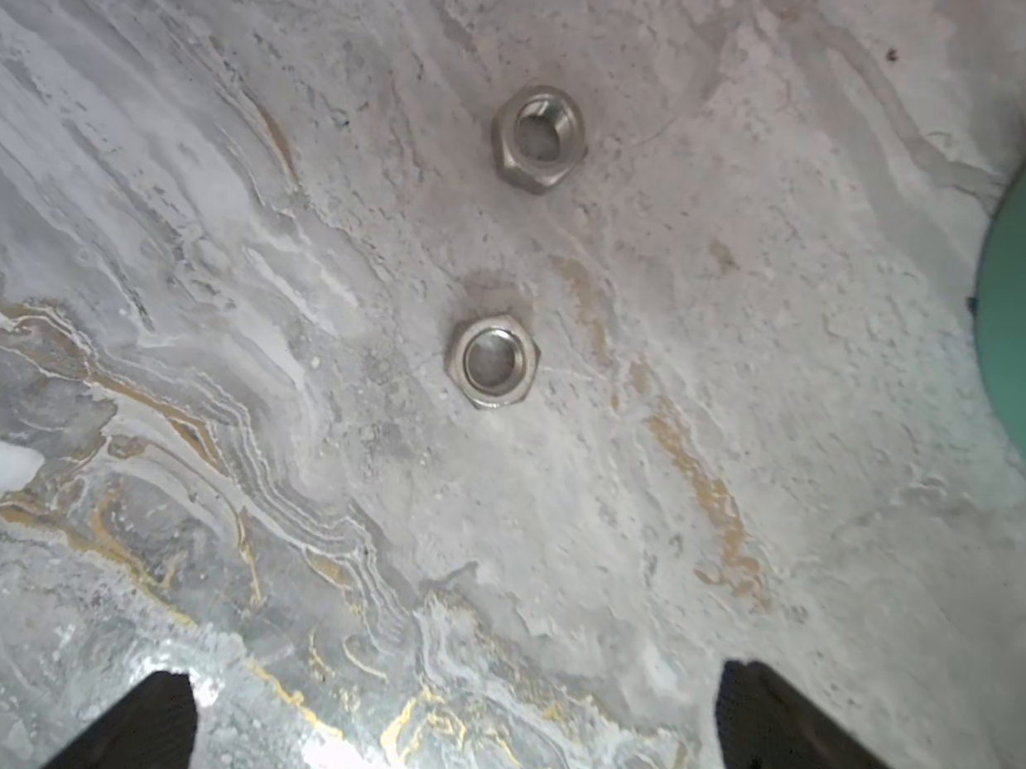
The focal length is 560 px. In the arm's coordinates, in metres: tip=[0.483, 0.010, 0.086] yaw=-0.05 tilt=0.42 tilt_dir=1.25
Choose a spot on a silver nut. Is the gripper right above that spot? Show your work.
Silver nut: at (539, 128)
Going straight down, the gripper lands at: (428, 537)
Offset right in the picture ~ 0.033 m
Offset up in the picture ~ 0.110 m
Picture right, in the arm's axes = (cos(yaw), sin(yaw)) = (cos(-0.05), sin(-0.05)) = (0.999, -0.050)
Picture up, in the arm's axes = (-sin(yaw), cos(yaw)) = (0.050, 0.999)
Move = offset right * picture right + offset up * picture up = 0.033 * (0.999, -0.050) + 0.110 * (0.050, 0.999) = (0.038, 0.108) m
Goal = tip + move = (0.483, 0.010) + (0.038, 0.108) = (0.521, 0.118) m
Length of the move = sqrt(0.038**2 + 0.108**2) = 0.114 m
Lined up (within 0.02 m)? 0.114 >= 0.02, so no
